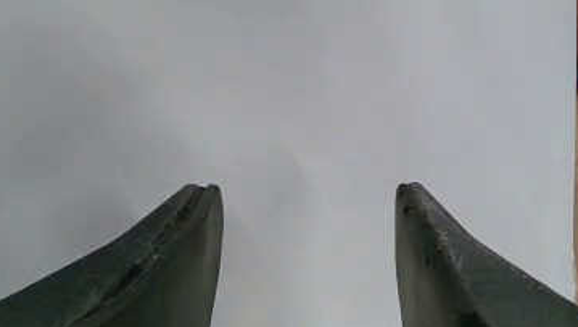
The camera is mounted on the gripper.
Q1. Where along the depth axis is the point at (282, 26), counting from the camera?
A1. 18.6 centimeters

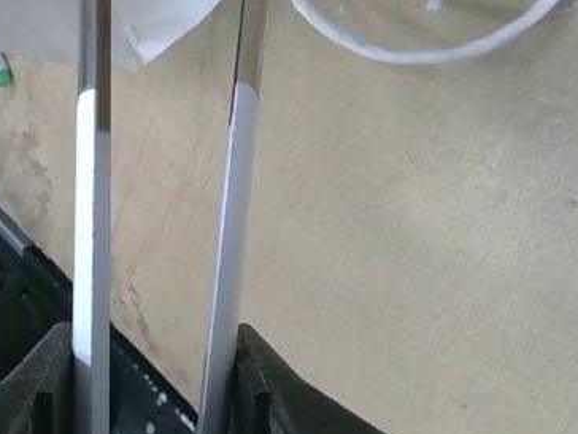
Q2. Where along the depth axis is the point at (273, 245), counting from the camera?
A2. 28.3 centimeters

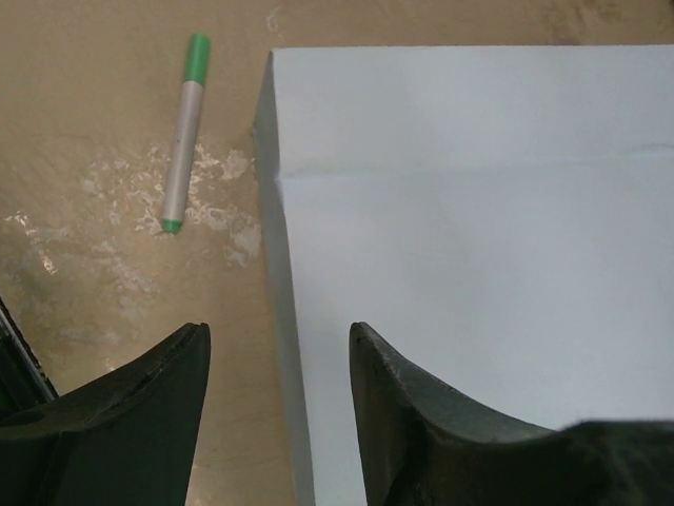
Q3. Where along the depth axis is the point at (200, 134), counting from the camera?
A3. 28.4 centimeters

